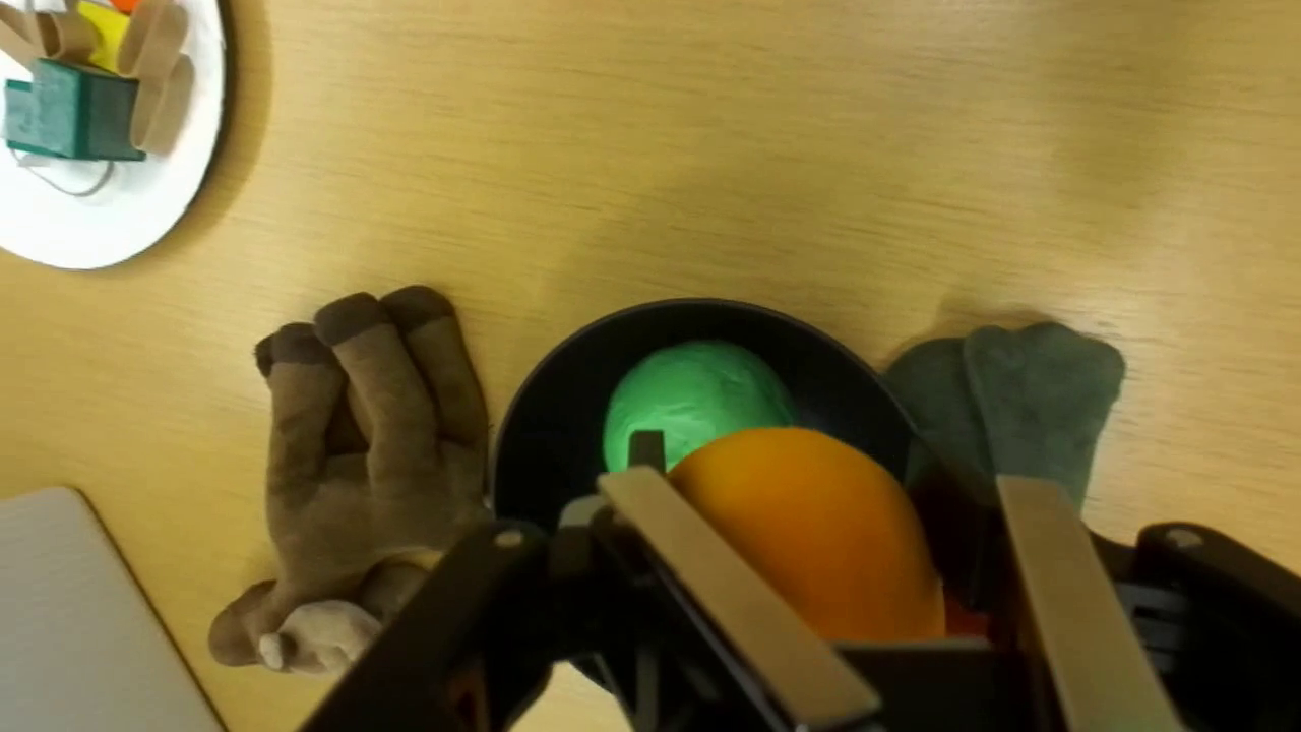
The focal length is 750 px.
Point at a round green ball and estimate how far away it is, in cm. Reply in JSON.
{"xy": [700, 391], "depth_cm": 27.0}
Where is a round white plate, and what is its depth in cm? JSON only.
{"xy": [107, 236], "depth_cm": 39.0}
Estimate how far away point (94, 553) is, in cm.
42.5
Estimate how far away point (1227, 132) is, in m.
0.261
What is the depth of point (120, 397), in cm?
43.3
